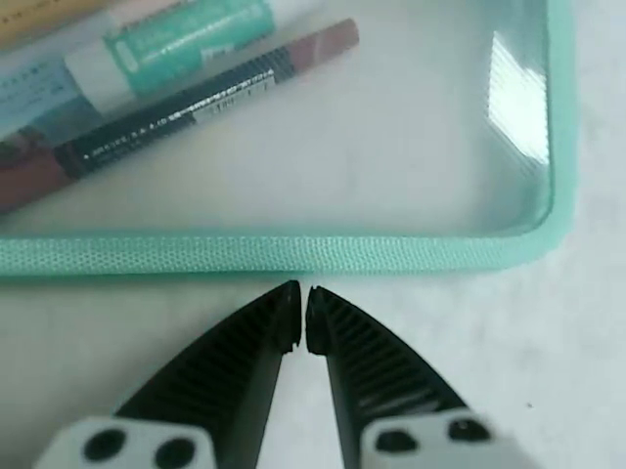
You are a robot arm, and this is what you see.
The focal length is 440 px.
Operator: Camera-to-surface at (x=252, y=421) range?
Robot: 0.092 metres.
Operator: Tell me the distance between the camera and the dark pen located at (x=187, y=108).
Robot: 0.141 metres.
Operator: Could you estimate how far the teal-labelled marker located at (x=176, y=44) is from the camera?
Robot: 0.141 metres.
Operator: Let me know whether the surface at (x=261, y=102) is farther from the camera than 0.2 metres.
Robot: No.
Operator: How far away does the surface at (x=544, y=189) sit from the point where this was shot?
Robot: 0.153 metres.
Operator: Say the depth of the surface at (x=250, y=347).
Robot: 0.103 metres.
Operator: From the camera, how far is the surface at (x=68, y=24)?
Robot: 0.141 metres.
Operator: Give me the range from the camera to the surface at (x=392, y=31).
Robot: 0.154 metres.
